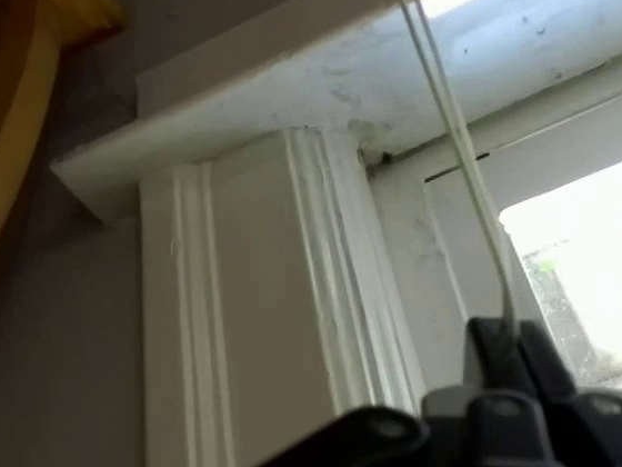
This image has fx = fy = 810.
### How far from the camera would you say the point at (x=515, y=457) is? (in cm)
About 10.6 cm.

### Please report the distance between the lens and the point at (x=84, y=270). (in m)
About 0.423 m.

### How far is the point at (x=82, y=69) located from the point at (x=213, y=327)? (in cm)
About 23.9 cm.

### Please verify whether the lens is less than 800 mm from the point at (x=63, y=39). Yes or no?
Yes.

